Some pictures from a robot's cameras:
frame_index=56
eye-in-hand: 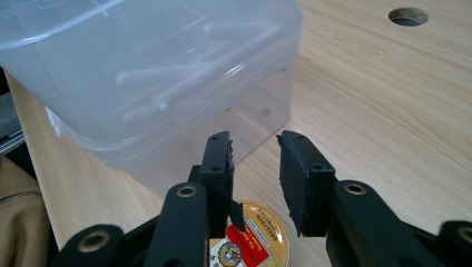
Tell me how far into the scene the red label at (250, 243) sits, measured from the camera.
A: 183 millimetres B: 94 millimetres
A
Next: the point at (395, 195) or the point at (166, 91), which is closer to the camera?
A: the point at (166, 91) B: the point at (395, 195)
A
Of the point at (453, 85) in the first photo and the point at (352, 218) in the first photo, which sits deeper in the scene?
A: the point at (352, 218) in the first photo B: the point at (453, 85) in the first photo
B
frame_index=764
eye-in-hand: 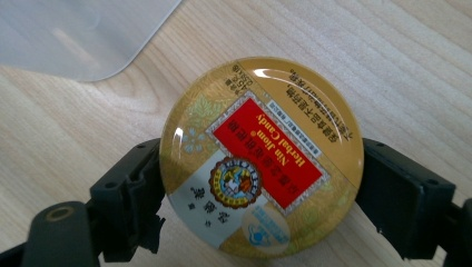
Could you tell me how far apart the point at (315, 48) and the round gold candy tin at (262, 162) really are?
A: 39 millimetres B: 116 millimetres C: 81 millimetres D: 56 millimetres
D
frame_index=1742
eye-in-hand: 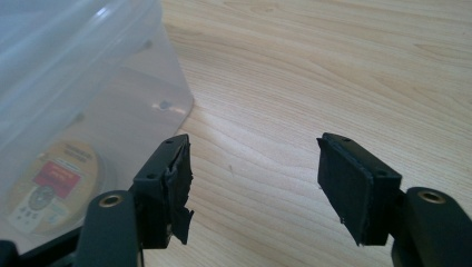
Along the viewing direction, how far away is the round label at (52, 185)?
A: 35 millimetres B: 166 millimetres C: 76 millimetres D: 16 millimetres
B
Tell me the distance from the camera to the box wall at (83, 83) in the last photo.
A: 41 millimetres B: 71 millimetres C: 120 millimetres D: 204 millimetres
C
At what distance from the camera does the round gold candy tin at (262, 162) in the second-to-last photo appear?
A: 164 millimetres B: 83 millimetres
B
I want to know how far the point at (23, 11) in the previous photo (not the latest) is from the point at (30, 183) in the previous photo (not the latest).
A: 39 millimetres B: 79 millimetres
B
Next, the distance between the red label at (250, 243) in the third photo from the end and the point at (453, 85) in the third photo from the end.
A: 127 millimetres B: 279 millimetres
B
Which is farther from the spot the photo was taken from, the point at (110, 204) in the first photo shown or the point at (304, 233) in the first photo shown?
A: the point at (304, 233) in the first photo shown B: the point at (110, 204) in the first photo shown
B
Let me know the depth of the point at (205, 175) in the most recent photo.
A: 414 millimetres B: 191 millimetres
B
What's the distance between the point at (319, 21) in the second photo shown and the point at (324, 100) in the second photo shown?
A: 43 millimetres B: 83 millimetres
A
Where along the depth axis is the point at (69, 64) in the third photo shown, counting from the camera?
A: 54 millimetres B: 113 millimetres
B
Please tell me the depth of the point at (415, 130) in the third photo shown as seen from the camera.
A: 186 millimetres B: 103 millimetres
A
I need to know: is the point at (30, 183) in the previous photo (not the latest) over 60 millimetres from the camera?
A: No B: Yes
B
